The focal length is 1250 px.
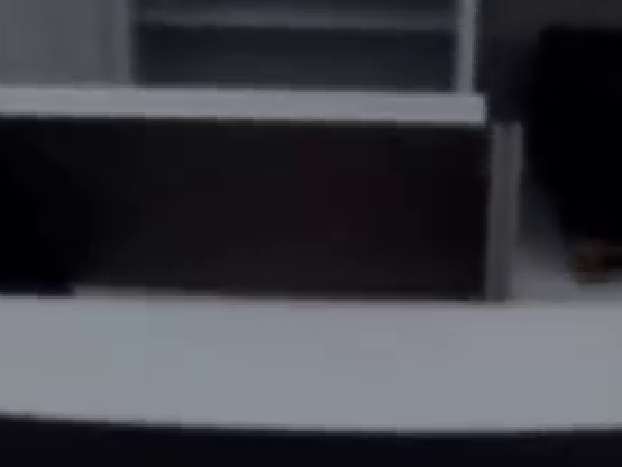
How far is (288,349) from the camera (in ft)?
3.516

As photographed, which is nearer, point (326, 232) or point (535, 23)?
point (326, 232)

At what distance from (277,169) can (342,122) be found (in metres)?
0.109

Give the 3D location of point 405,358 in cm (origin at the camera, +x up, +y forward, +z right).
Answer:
(-10.6, 105.3, 8.0)

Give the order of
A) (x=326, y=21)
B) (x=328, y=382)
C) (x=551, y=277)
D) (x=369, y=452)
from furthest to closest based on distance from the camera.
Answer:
(x=326, y=21)
(x=551, y=277)
(x=328, y=382)
(x=369, y=452)

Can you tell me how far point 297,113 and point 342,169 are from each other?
9.4cm

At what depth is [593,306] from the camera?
1.146m

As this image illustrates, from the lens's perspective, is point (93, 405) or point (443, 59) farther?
point (443, 59)

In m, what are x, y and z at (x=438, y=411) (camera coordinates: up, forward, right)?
(-0.139, 0.956, 0.099)

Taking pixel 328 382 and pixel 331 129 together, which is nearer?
pixel 328 382

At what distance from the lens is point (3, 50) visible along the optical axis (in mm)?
3551

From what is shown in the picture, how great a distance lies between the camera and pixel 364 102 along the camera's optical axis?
5.434ft

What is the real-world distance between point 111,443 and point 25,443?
64 millimetres

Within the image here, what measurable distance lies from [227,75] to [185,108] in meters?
2.182

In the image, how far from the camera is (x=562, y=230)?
337.1cm

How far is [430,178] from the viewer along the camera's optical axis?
162.8 cm

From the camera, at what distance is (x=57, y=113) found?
5.469 feet

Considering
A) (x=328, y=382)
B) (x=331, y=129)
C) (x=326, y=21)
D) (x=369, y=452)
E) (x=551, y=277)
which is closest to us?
(x=369, y=452)

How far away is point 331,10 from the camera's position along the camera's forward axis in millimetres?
3745

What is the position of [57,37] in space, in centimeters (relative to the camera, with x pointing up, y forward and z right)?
(56.3, 351.5, -73.8)

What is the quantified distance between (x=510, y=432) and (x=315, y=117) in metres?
0.789

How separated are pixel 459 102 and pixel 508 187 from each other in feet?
0.439

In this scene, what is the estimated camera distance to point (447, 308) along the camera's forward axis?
1.150m
